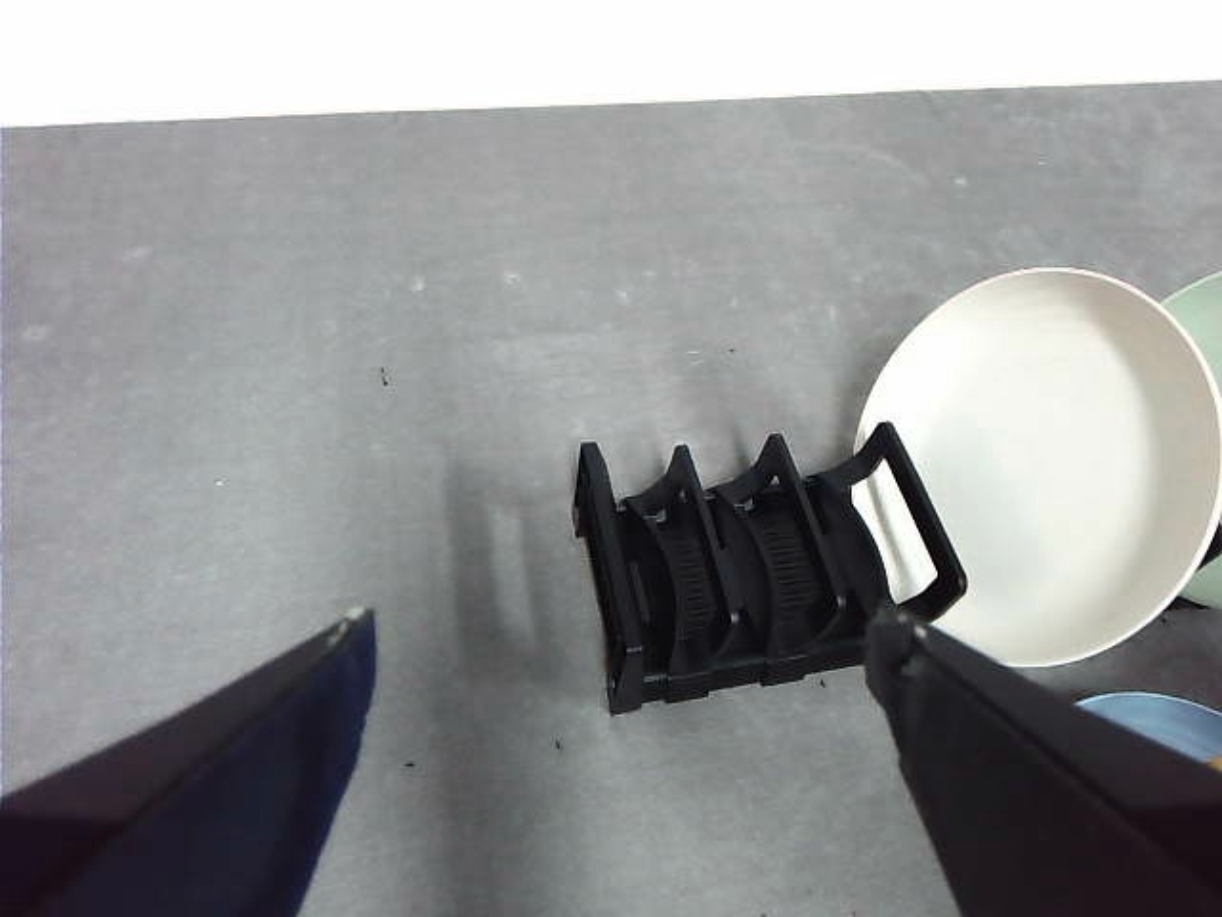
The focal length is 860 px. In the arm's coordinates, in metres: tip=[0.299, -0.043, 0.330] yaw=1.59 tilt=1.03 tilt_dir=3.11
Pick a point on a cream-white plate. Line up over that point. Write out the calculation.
Cream-white plate: at (1041, 469)
Going straight down, the gripper lands: below the image
Offset right in the image ~ 0.235 m
Offset up in the image ~ 0.217 m
Image right, in the arm's axes = (cos(yaw), sin(yaw)) = (cos(1.59), sin(1.59)) = (-0.019, 1.000)
Image up, in the arm's axes = (-sin(yaw), cos(yaw)) = (-1.000, -0.019)
Move = offset right * image right + offset up * image up = 0.235 * (-0.019, 1.000) + 0.217 * (-1.000, -0.019) = (-0.221, 0.231) m
New position = tip + move = (0.299, -0.043) + (-0.221, 0.231) = (0.078, 0.188) m
Distance to move = sqrt((-0.221)**2 + 0.231**2) = 0.320 m
Lined up already (within 0.02 m)? 0.320 >= 0.02, so no
